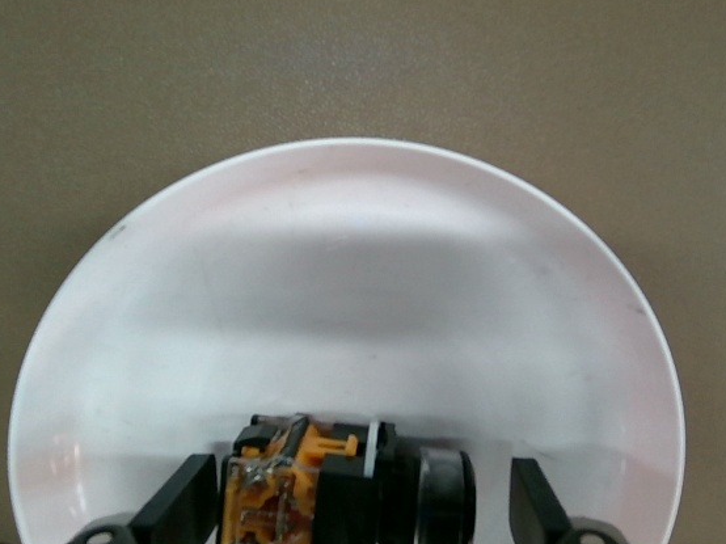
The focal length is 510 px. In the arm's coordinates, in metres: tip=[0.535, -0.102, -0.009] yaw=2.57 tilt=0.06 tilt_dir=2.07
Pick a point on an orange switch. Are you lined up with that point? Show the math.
Orange switch: pixel (307, 507)
Going straight down, the gripper lands at: (368, 471)
Gap right in the image ≈ -0.015 m
Gap up in the image ≈ 0.006 m (measured in the arm's xy plane; from this camera angle, the point appears below the landing spot)
Image right, in the arm's axes = (cos(yaw), sin(yaw)) = (cos(2.57), sin(2.57)) = (-0.841, 0.541)
Image up, in the arm's axes = (-sin(yaw), cos(yaw)) = (-0.541, -0.841)
Move = gap right × image right + gap up × image up = -0.015 × (-0.841, 0.541) + 0.006 × (-0.541, -0.841) = (0.009, -0.013) m
Goal = tip + move = (0.535, -0.102) + (0.009, -0.013) = (0.544, -0.115) m
Distance to move = √(0.009² + (-0.013)²) = 0.016 m
Lined up (within 0.02 m)? 0.016 < 0.02, so yes
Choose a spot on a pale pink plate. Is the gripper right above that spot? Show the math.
Pale pink plate: pixel (346, 273)
Going straight down, the gripper lands at: (368, 471)
Gap right in the image ≈ -0.005 m
Gap up in the image ≈ 0.065 m
Image right, in the arm's axes = (cos(yaw), sin(yaw)) = (cos(2.57), sin(2.57)) = (-0.841, 0.541)
Image up, in the arm's axes = (-sin(yaw), cos(yaw)) = (-0.541, -0.841)
Move = gap right × image right + gap up × image up = -0.005 × (-0.841, 0.541) + 0.065 × (-0.541, -0.841) = (-0.031, -0.057) m
Goal = tip + move = (0.535, -0.102) + (-0.031, -0.057) = (0.504, -0.159) m
Distance to move = √((-0.031)² + (-0.057)²) = 0.065 m
Lined up (within 0.02 m)? 0.065 ≥ 0.02, so no
